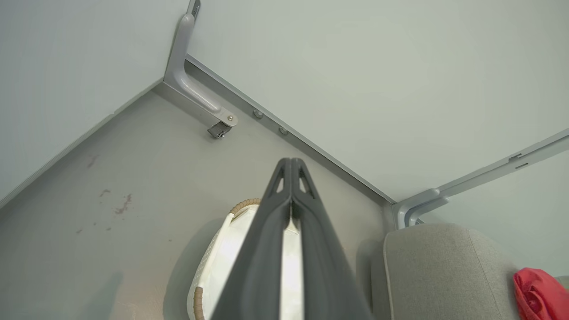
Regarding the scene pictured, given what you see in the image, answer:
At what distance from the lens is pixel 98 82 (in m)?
0.311

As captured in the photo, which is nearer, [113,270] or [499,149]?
[113,270]

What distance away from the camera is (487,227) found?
868 millimetres

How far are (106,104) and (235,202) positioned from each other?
1.094 ft

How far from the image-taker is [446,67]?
50.3 centimetres

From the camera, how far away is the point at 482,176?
0.705 metres

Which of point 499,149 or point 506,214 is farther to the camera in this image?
point 506,214

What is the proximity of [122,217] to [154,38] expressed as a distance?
1.098ft

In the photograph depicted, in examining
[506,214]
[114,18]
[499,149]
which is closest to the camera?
[114,18]

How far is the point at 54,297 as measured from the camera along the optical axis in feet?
0.969

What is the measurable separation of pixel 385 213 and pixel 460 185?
285 millimetres

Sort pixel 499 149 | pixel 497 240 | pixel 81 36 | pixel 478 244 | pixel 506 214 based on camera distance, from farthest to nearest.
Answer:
1. pixel 497 240
2. pixel 506 214
3. pixel 499 149
4. pixel 478 244
5. pixel 81 36

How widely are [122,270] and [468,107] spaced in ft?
2.782

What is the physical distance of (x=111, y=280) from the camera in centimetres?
34.5

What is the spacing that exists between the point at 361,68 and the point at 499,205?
756mm

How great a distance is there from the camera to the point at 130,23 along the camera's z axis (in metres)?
0.300

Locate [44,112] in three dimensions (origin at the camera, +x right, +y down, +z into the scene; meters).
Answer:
(-0.298, -0.050, 0.250)

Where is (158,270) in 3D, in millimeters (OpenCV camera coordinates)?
(-235, 217, 389)

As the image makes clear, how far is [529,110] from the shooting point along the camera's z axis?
52.9 centimetres

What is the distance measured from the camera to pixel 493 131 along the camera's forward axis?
0.588 m

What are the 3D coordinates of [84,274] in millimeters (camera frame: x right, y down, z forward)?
(-325, 196, 330)

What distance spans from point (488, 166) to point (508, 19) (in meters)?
0.449

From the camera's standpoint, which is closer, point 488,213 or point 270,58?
point 270,58
